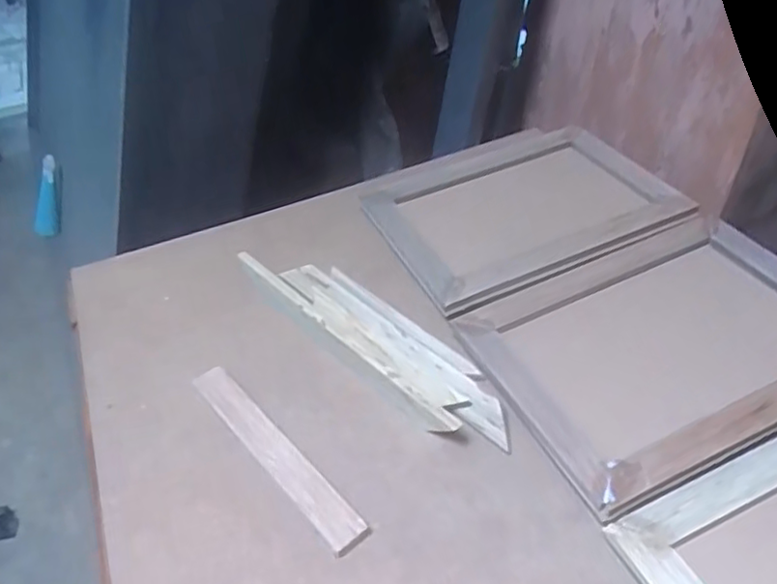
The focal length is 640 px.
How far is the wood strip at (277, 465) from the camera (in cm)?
49.1
